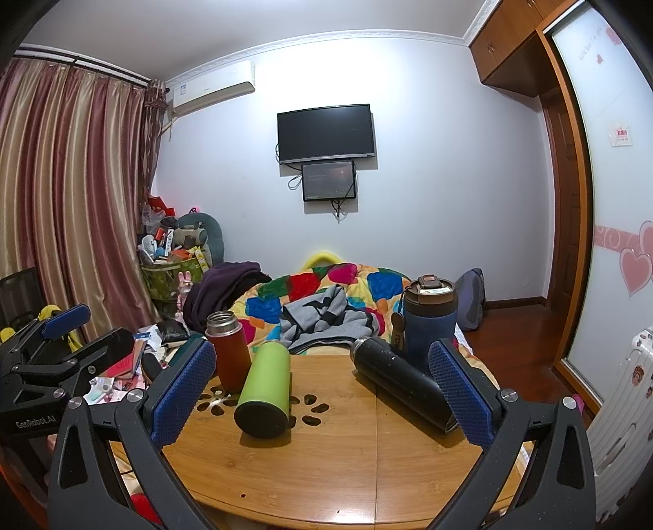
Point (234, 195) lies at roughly 6.7 ft from the camera.
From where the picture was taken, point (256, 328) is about 2.8 ft away.
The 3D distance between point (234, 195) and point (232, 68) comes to 4.1 ft.
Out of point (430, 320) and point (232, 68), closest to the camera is point (430, 320).
